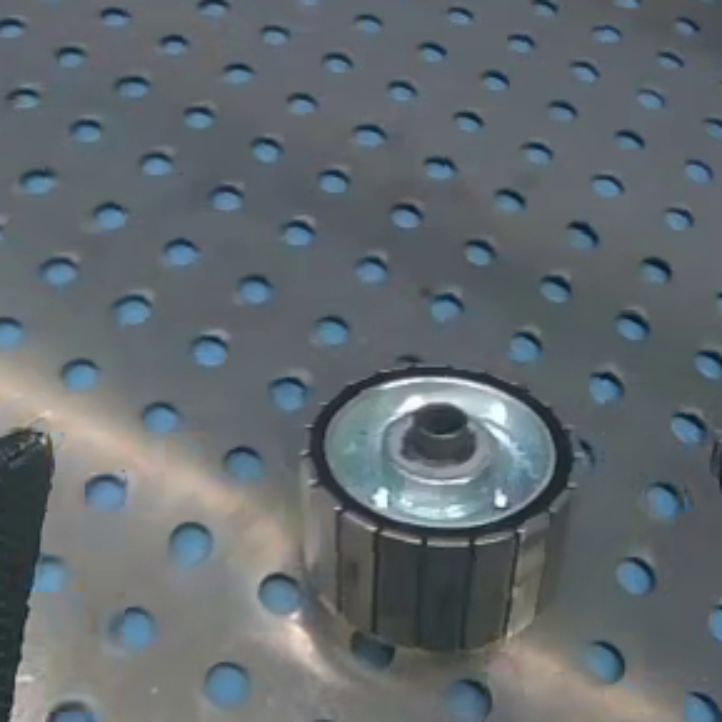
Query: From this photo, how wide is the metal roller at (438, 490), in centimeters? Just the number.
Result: 4.2
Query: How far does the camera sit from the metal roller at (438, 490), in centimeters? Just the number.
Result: 15.7
